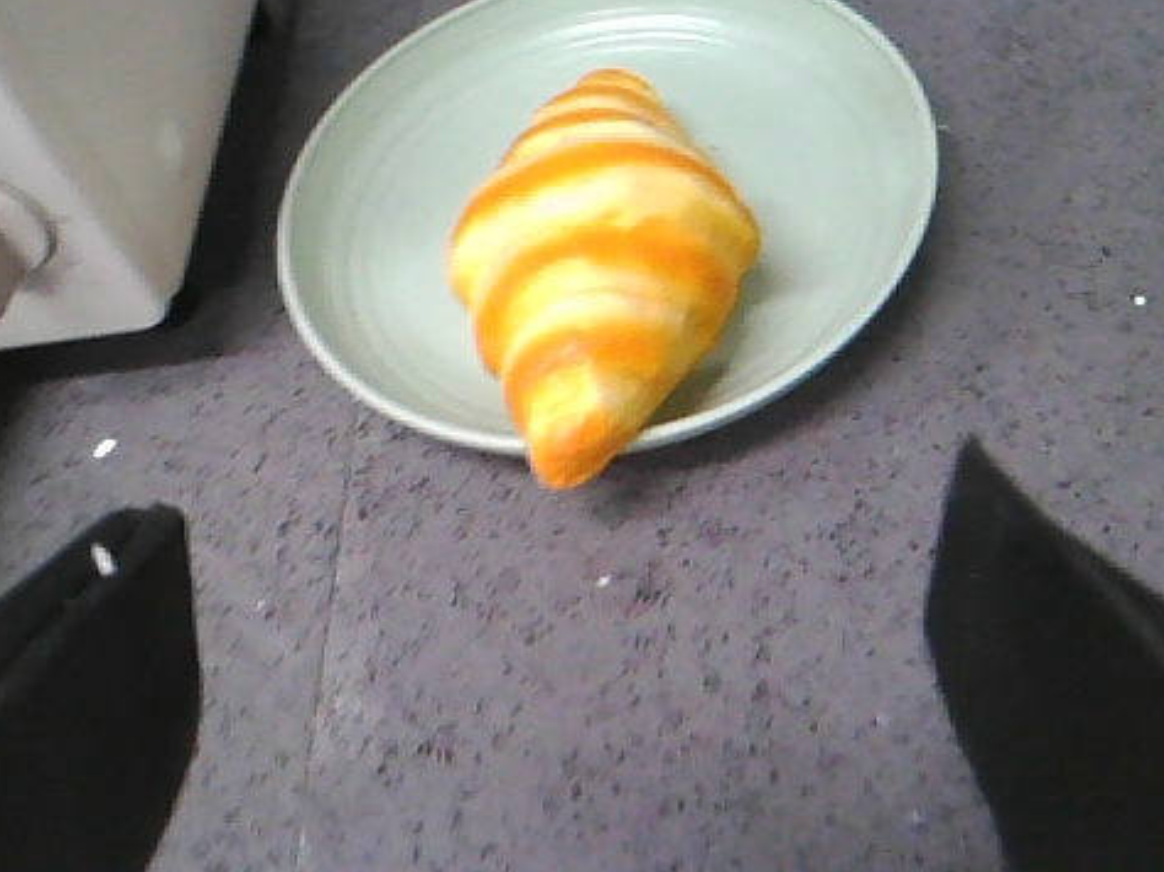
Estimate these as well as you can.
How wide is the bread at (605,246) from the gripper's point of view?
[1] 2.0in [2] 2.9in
[2] 2.9in
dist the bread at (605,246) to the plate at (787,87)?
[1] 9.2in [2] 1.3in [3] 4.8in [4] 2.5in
[3] 4.8in
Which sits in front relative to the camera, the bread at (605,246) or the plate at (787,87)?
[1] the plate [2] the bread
[2] the bread
